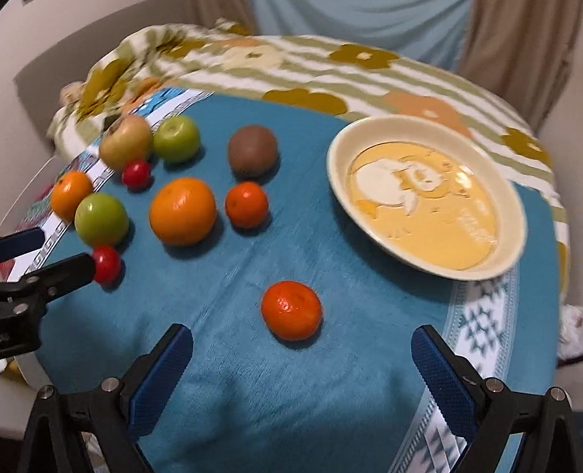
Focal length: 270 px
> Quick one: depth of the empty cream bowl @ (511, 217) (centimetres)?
19.3 cm
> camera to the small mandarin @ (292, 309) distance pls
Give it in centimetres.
15.1 cm
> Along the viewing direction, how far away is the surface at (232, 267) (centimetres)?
20.1 cm
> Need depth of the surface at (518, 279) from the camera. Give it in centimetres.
17.9 cm
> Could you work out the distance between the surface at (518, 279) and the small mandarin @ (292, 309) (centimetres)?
21.5 cm
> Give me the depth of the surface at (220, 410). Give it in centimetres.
14.3 cm
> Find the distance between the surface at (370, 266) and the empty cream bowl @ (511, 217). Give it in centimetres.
16.0 cm
